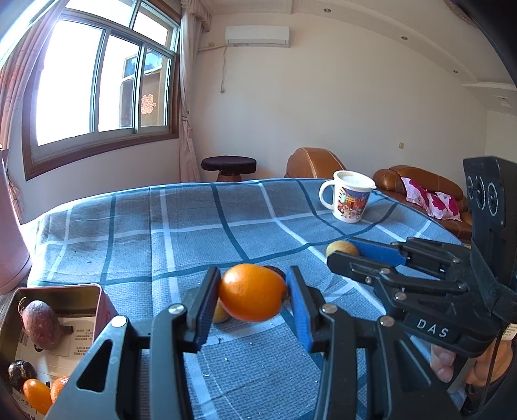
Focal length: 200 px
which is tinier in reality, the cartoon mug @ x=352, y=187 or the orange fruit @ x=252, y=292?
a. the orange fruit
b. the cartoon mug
a
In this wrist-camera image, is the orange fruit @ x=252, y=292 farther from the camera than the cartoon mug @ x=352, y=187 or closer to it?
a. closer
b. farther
a
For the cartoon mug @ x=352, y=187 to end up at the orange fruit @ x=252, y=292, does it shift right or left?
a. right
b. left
b
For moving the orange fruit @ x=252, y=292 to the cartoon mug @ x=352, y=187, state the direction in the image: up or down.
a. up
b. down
a
